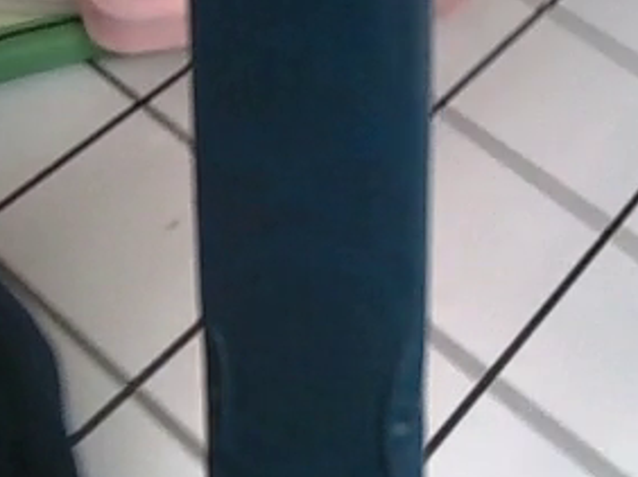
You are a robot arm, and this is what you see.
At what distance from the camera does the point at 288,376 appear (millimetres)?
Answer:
46 millimetres.
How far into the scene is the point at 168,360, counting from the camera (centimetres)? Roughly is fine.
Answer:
35 centimetres.
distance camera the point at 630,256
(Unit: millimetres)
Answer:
401 millimetres.
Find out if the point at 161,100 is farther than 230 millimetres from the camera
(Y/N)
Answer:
Y.
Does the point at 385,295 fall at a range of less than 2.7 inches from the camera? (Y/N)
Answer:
Y.
